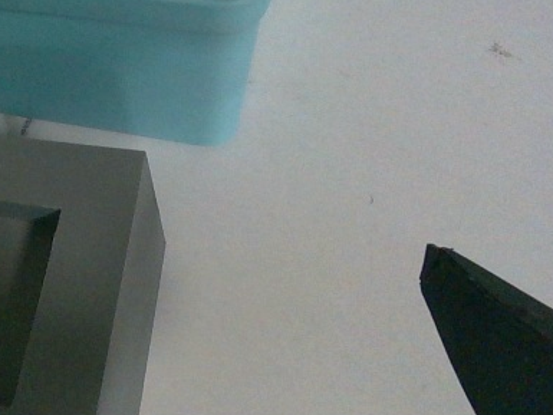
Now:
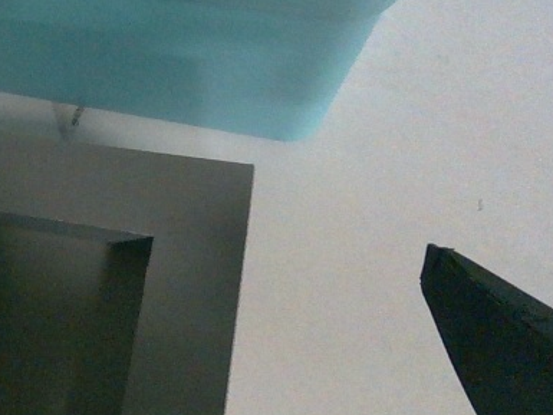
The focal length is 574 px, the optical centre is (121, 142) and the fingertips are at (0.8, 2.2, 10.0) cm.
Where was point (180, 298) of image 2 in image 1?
[79, 258]
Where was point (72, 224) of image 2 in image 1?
out of view
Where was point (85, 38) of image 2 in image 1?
[24, 54]
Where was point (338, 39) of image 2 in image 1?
[223, 53]
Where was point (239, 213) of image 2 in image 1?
[130, 189]
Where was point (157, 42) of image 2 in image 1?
[84, 58]
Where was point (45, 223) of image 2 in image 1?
out of view
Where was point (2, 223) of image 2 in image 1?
out of view
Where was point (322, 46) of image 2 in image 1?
[211, 59]
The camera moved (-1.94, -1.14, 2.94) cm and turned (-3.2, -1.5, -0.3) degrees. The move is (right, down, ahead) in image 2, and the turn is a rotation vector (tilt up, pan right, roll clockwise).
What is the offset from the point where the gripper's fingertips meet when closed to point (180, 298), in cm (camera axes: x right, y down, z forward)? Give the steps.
Match in image 1: (79, 258)
Lens distortion: small
Without the rotation = (79, 258) rotated by (3.2, 1.5, 0.3) degrees = (94, 225)
Disparity in x = 94 − 180 = -86 px
Pixels from centre = 94 − 121 = -27 px
Depth = (focal length × move right − pixels from centre × move ahead) ÷ disparity = (574 × (-1.94) − (-27) × 2.94) ÷ (-86) = (-1113.56 − (-79.38)) ÷ (-86) = -1034.18 ÷ (-86) = 12.0 cm
Right of the camera = (x − centre x) × depth ÷ focal length = (180 − 121) × 12.0 ÷ 574 = 1.2 cm
Down from the camera = (y − centre y) × depth ÷ focal length = (298 − 142) × 12.0 ÷ 574 = 3.3 cm
Offset = (right, down, depth) − fingertips = (1.2, 3.3, 12.0) − (0.8, 2.2, 10.0) = (0.4, 1.1, 2.0) cm
Would the fingertips close on that exact spot? no
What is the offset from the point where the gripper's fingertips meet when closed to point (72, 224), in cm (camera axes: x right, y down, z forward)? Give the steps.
Match in image 1: out of view, so can't triangulate
Depth by eye ≈ 13.2 cm
Right of the camera = (x − centre x) × depth ÷ focal length = (72 − 121) × 13.2 ÷ 574 = -1.1 cm
Down from the camera = (y − centre y) × depth ÷ focal length = (224 − 142) × 13.2 ÷ 574 = 1.9 cm
Offset = (right, down, depth) − fingertips = (-1.1, 1.9, 13.2) − (0.8, 2.2, 10.0) = (-1.9, -0.3, 3.2) cm
Would the fingertips close on that exact spot? no
